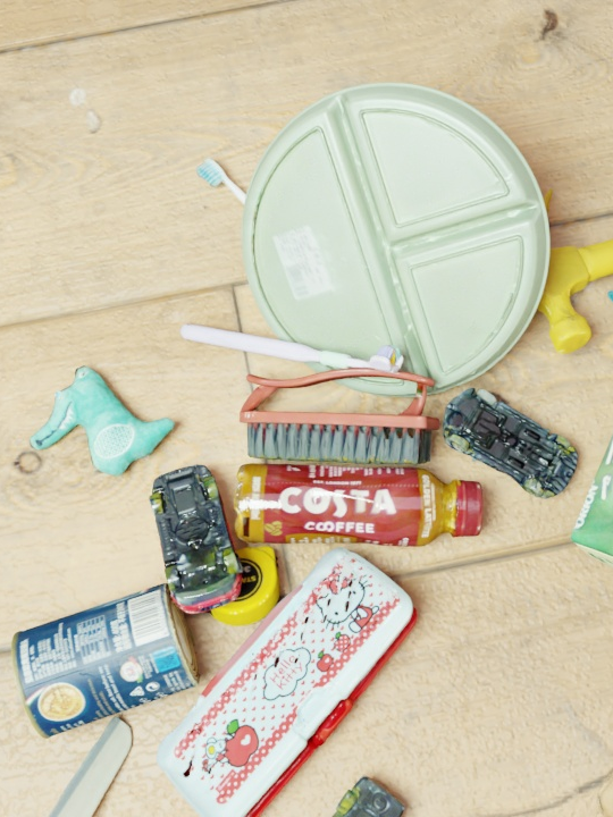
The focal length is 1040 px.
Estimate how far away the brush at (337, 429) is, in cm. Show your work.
Edge pixels: (239, 419), (437, 419)
Real size parallel to the image plane ≈ 14.4 cm
Size in the image = 437 − 239 = 198 px
Depth = focal length × real size ÷ size in the image = 1040 × 14.4 ÷ 198 = 75.6 cm
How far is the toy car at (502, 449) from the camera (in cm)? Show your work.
Edge pixels: (446, 405), (571, 478)
Real size parallel to the image plane ≈ 10.7 cm
Size in the image = √((571 − 446)² + (478 − 405)²) = 145 px
Depth = focal length × real size ÷ size in the image = 1040 × 10.7 ÷ 145 = 76.7 cm
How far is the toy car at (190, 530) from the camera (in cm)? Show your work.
Edge pixels: (172, 471), (212, 608)
Real size parallel to the image plane ≈ 10.1 cm
Size in the image = √((212 − 172)² + (608 − 471)²) = 143 px
Depth = focal length × real size ÷ size in the image = 1040 × 10.1 ÷ 143 = 73.5 cm
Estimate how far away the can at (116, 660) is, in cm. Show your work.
Edge pixels: (20, 689), (187, 633)
Real size parallel to the image plane ≈ 12.1 cm
Size in the image = √((187 − 20)² + (689 − 633)²) = 176 px
Depth = focal length × real size ÷ size in the image = 1040 × 12.1 ÷ 176 = 71.5 cm
